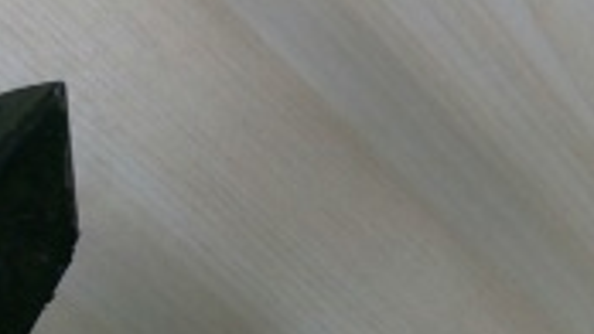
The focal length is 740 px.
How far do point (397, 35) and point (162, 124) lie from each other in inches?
2.45

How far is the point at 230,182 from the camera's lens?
7.45 inches

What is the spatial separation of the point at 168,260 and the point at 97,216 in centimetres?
2.1

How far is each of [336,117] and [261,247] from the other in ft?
0.13

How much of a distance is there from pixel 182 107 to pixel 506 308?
10.1 cm

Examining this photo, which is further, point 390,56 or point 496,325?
point 496,325

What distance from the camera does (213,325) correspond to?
0.20m

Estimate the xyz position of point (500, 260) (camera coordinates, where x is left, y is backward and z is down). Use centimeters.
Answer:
(-5.3, -19.8, 2.4)

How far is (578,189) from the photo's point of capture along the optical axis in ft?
0.64

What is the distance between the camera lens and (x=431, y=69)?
0.18 meters

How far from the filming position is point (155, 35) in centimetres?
17.8

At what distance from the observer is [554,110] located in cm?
18.8

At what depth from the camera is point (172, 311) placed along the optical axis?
19.8cm

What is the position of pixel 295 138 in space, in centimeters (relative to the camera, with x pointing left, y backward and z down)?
(0.0, -18.7, -0.8)

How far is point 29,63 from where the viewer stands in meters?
0.18

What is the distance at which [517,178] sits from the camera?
0.19 meters

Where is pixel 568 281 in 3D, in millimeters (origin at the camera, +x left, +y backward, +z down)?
(-72, -201, 30)

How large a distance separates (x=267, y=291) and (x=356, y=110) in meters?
0.05

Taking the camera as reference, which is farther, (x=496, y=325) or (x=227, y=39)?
(x=496, y=325)

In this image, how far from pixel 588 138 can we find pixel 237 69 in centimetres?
9.2
